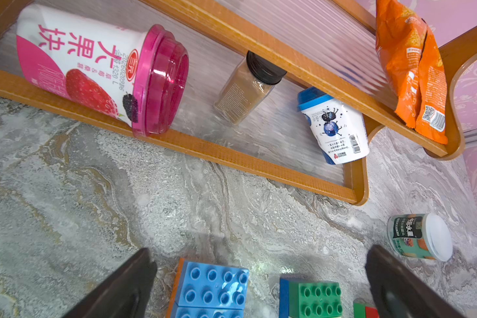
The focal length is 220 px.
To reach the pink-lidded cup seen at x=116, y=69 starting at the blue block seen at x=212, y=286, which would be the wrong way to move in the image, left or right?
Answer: Right
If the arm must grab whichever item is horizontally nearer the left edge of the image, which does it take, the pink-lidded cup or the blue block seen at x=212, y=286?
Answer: The pink-lidded cup
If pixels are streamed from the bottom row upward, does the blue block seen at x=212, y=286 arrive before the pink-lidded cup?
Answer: Yes
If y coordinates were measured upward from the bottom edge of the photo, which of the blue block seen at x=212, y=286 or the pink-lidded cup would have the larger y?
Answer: The pink-lidded cup
